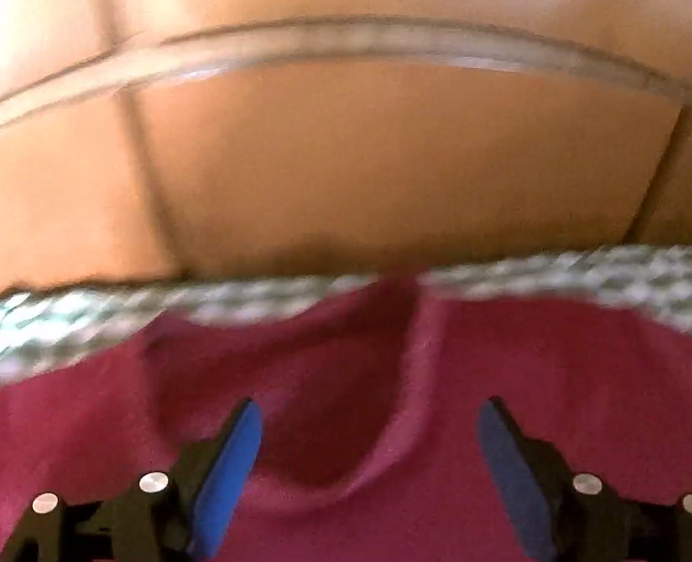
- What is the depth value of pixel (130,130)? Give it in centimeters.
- about 20 cm
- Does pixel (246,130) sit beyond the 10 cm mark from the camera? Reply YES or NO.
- YES
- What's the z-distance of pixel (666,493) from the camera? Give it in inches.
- about 4 in
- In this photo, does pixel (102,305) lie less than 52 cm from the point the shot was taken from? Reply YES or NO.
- YES
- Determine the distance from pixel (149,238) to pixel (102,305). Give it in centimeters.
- about 6 cm
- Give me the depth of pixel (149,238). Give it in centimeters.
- about 25 cm
